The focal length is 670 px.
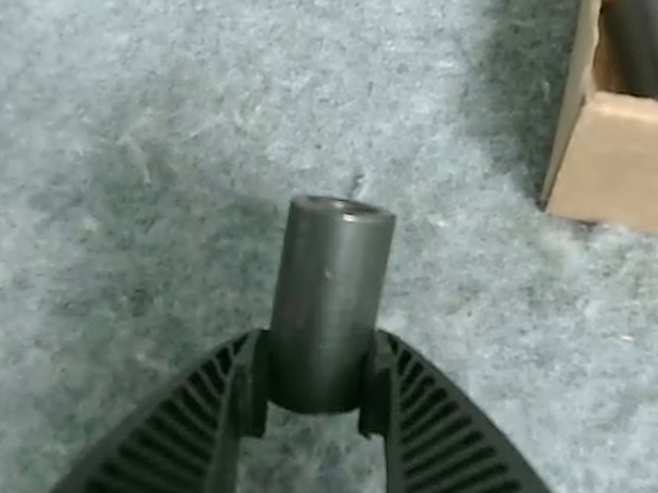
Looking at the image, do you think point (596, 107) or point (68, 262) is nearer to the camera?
point (596, 107)

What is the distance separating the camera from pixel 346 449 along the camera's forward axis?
0.160m

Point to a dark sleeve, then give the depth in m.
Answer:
[329, 290], 0.120 m

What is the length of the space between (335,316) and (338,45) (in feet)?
0.371

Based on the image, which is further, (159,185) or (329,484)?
(159,185)

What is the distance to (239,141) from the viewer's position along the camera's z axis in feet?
0.647

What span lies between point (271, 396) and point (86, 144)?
118 mm

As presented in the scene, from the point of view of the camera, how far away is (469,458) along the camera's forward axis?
9.3cm

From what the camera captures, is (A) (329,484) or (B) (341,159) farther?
(B) (341,159)

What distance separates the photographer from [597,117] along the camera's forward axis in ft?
0.426

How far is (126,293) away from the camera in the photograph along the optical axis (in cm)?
18.4

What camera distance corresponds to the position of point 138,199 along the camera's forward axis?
19.6 centimetres

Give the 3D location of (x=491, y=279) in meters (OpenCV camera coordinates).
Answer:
(0.041, 0.008, 0.169)

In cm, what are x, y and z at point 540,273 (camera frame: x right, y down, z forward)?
(5.3, 0.7, 16.7)

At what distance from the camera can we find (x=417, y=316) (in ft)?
0.552

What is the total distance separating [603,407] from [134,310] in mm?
120

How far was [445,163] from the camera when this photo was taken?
0.184 meters

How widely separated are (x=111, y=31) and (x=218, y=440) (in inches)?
6.70
